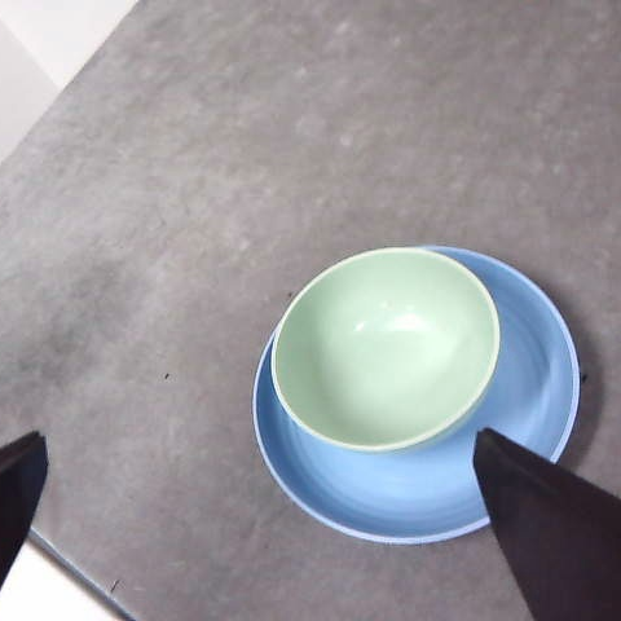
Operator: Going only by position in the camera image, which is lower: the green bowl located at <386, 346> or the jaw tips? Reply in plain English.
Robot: The jaw tips are lower in the camera image.
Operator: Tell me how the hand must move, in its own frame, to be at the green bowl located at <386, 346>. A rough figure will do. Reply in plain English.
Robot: Using the gripper's own axes, the move from the fingertips to the green bowl located at <386, 346> is 3 inches right, 4 inches down and 10 inches forward.
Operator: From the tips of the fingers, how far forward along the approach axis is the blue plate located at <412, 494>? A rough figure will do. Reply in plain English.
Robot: 7 inches.
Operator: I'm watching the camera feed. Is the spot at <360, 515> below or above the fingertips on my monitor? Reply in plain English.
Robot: In the shot, the spot at <360, 515> is below the fingertips.
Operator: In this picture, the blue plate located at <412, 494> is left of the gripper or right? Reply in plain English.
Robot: Going by the photo, right.
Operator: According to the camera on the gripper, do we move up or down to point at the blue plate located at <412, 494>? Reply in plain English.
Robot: Down, as the camera sees it.
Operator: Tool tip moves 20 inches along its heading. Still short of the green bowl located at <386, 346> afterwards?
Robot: Nope
